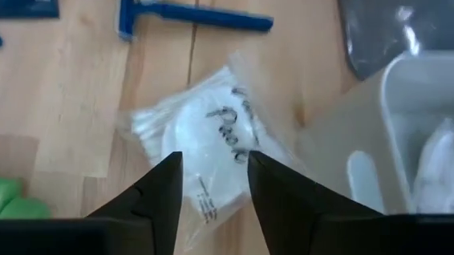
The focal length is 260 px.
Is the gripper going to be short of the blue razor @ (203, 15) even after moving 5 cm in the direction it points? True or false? True
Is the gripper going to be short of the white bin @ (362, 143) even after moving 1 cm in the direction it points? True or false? True
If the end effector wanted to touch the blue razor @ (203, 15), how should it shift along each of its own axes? Left: 0.6 cm, up: 6.1 cm, forward: 11.0 cm
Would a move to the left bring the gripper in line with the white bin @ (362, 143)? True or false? False
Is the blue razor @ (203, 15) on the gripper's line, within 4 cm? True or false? False
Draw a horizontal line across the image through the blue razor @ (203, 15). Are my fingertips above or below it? Below
